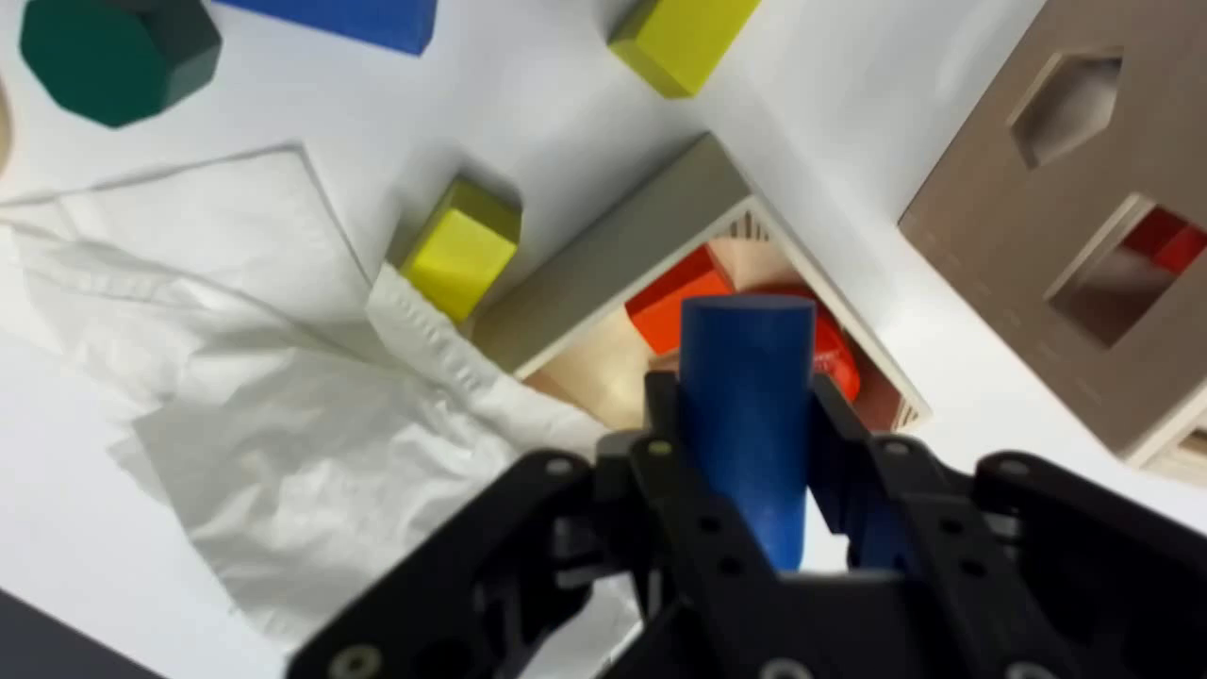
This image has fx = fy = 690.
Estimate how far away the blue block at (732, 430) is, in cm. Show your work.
Real span ≈ 2.5 cm
Edges: (687, 428), (806, 434)
Span in pixels = √((806 − 687)² + (434 − 428)²) = 119 px
Depth = focal length × real span ÷ span in pixels = 690 × 2.5 ÷ 119 = 14.5 cm
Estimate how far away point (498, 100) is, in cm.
26.9
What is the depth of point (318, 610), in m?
0.24
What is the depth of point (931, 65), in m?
0.28
